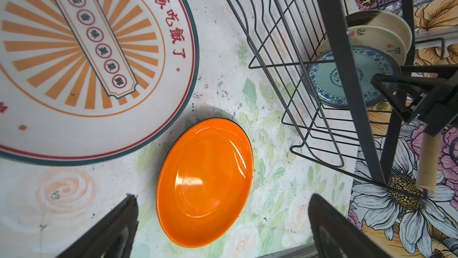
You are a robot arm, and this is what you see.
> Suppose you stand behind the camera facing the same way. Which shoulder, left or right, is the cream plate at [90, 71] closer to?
left
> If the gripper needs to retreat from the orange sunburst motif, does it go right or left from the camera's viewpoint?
right
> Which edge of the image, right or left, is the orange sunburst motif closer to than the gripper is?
left
